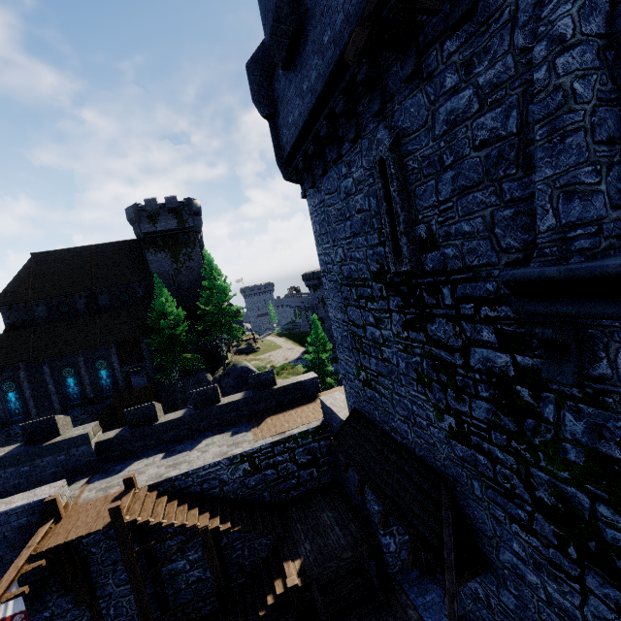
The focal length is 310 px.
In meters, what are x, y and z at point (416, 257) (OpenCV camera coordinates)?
(1.94, -0.97, 5.67)

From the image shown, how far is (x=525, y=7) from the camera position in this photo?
10.5ft

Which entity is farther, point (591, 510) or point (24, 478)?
point (24, 478)

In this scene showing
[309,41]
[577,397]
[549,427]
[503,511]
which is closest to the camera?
[577,397]

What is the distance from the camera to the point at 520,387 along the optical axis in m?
4.26

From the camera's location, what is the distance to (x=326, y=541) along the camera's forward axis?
434 inches

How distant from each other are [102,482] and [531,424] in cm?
1511

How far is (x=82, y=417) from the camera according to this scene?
3180cm

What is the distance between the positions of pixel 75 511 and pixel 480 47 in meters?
15.9

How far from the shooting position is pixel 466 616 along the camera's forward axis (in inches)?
269

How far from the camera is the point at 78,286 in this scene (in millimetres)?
34219

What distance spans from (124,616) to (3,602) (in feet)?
19.0

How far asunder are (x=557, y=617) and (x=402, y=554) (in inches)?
264

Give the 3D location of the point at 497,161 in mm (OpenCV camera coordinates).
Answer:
(2322, -1851, 3859)

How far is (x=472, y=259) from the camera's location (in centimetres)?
455

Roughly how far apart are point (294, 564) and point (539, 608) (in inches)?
313

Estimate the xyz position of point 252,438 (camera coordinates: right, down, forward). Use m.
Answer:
(-2.56, 5.65, 13.74)

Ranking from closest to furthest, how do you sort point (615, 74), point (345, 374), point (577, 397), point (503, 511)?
point (615, 74) → point (577, 397) → point (503, 511) → point (345, 374)

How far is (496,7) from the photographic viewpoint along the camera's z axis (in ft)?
11.4

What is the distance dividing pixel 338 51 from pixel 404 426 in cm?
813

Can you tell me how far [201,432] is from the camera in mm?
15406

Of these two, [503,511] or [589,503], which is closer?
[589,503]

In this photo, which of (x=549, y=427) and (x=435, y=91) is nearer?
(x=549, y=427)
